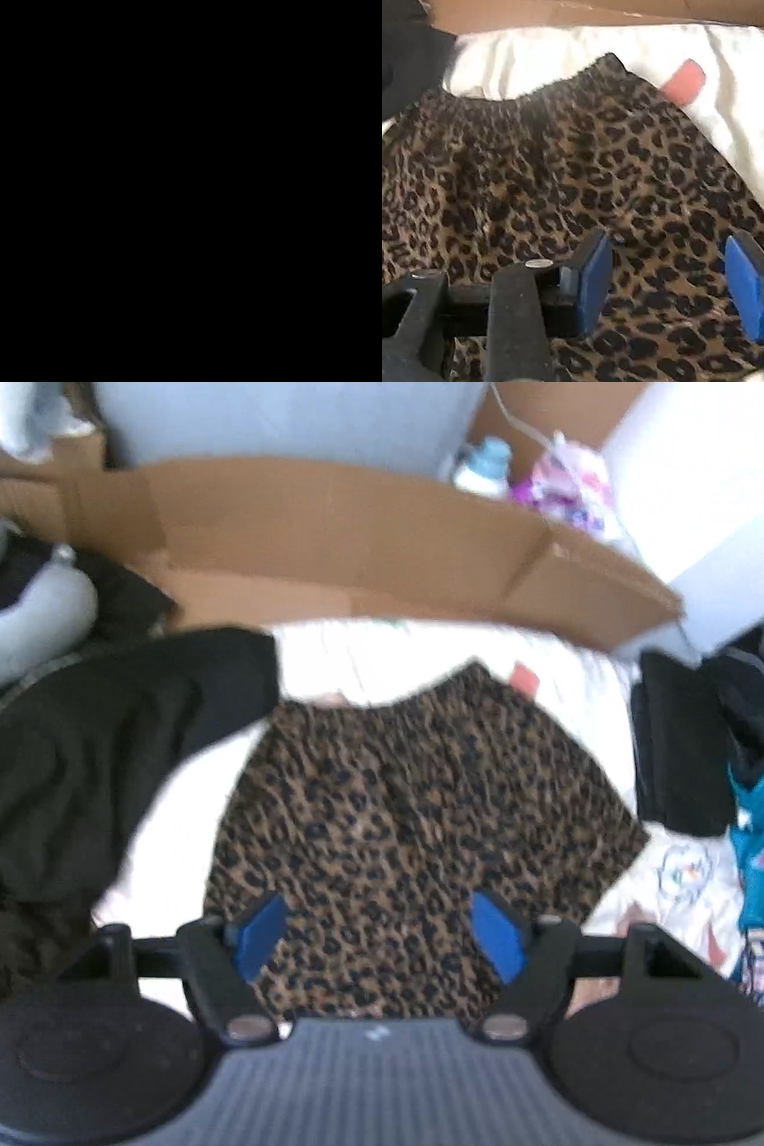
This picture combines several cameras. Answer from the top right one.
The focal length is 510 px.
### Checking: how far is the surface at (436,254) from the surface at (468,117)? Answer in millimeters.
The surface at (468,117) lies at a distance from the surface at (436,254) of about 176 millimeters.

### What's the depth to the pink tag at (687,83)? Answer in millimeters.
The pink tag at (687,83) appears at a camera distance of 556 millimeters.

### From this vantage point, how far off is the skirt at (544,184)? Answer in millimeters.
Relative to the camera, the skirt at (544,184) sits at a depth of 564 millimeters.

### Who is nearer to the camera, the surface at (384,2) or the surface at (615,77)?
Out of the surface at (384,2) and the surface at (615,77), closest to the camera is the surface at (615,77).

